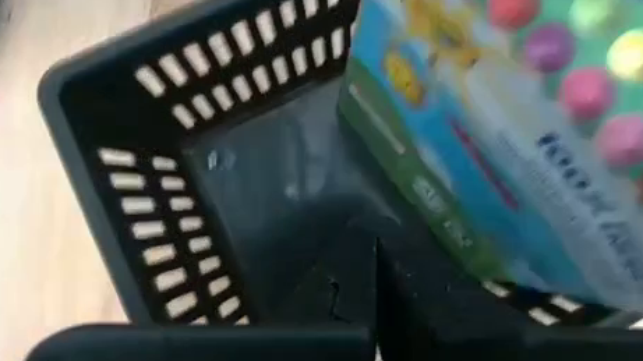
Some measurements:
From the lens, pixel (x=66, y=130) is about 0.106 meters away.
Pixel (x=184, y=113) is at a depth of 0.145 meters.
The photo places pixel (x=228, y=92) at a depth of 0.145 meters.
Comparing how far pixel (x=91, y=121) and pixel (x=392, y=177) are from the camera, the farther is pixel (x=392, y=177).
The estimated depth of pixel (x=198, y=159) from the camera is 0.160 meters.
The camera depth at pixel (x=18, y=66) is 0.165 meters.
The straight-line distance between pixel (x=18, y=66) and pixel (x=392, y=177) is 0.142 meters.
